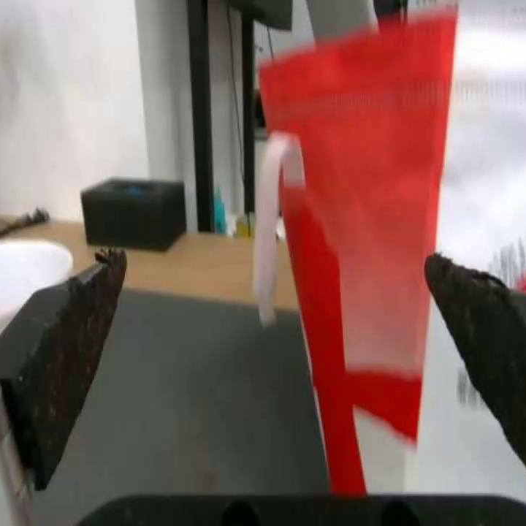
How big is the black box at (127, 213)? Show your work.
Actual size ≈ 22.6 cm
Opposite edges: (83, 212), (185, 216)
Size in the image = √((185 − 83)² + (216 − 212)²) = 102 px
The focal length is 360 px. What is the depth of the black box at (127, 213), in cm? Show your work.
Distance = focal length × actual size / size in the image = 360 × 22.6 / 102 = 79.8 cm
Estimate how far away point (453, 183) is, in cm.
16.6
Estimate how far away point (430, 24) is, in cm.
15.7
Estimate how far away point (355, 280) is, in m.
0.208
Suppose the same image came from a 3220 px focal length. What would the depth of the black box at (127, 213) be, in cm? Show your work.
Distance = focal length × actual size / size in the image = 3220 × 22.6 / 102 = 713.5 cm
